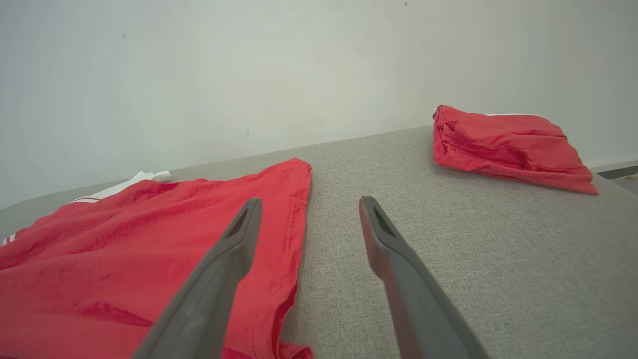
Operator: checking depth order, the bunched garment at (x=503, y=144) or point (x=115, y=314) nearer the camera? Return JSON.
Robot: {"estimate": "point (x=115, y=314)"}
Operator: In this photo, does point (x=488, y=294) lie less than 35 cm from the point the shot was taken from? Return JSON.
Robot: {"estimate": true}
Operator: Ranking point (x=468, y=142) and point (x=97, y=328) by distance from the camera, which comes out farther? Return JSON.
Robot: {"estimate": "point (x=468, y=142)"}
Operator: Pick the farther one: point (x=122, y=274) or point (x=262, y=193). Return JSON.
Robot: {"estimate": "point (x=262, y=193)"}
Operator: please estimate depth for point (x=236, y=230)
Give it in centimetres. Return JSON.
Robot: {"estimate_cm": 9.1}
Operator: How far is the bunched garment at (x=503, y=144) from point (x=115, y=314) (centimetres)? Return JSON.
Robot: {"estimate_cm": 40.5}
